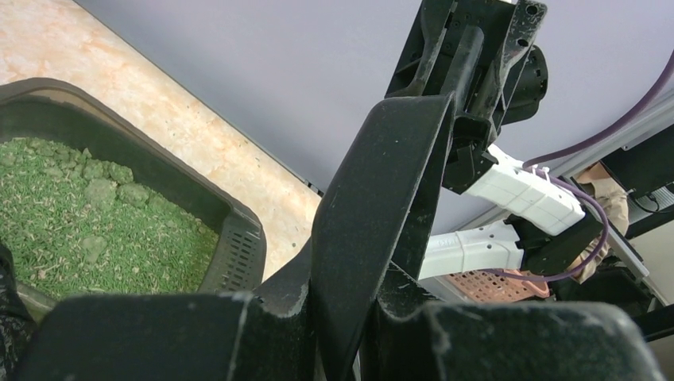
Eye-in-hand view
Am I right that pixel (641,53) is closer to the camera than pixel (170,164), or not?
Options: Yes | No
No
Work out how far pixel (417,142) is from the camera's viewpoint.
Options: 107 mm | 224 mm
107 mm
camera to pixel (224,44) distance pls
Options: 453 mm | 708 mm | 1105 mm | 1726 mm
708 mm
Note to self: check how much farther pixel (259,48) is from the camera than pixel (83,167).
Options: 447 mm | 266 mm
266 mm
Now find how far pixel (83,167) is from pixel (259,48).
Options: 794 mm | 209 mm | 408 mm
408 mm
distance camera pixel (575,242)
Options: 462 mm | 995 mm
462 mm
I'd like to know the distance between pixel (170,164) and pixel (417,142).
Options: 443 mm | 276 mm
443 mm
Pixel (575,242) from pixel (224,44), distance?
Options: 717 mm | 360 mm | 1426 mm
717 mm
